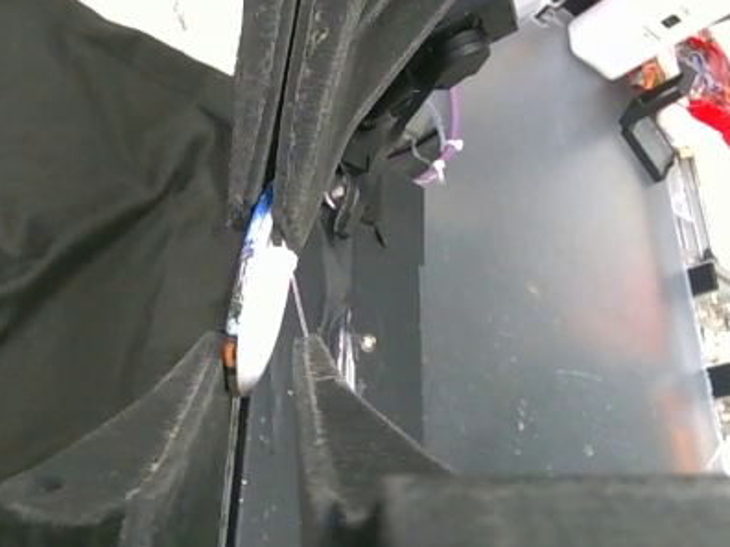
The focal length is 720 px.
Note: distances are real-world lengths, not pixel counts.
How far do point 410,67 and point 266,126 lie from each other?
0.328 metres

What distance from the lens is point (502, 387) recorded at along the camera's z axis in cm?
51.4

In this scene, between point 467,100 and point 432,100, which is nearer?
point 432,100

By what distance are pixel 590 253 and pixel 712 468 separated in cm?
21.8

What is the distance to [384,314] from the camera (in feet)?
1.512

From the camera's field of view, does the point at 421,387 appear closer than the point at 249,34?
No

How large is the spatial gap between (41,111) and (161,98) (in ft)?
0.238

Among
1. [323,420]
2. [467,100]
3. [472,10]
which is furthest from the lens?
[467,100]

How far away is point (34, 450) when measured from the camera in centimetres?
29.1

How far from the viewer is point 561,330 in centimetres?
58.8

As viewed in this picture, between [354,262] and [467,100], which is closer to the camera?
[354,262]

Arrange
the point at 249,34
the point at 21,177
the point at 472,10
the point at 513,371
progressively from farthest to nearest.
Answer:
the point at 513,371
the point at 472,10
the point at 21,177
the point at 249,34

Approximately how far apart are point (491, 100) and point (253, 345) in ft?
1.821

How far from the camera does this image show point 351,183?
471 mm

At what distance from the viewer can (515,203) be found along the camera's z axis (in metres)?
0.609

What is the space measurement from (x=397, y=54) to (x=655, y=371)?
0.587m

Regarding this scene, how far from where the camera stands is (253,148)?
12.2 centimetres

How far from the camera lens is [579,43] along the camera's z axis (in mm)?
791

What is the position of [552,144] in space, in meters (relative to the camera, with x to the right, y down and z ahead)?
(0.172, -0.120, 0.688)

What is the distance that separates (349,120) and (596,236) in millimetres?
580

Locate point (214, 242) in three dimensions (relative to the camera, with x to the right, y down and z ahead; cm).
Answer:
(-8.3, -1.7, 39.0)

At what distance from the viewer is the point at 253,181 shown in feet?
0.408

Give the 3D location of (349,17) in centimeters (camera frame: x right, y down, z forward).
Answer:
(-0.3, -4.1, 11.4)
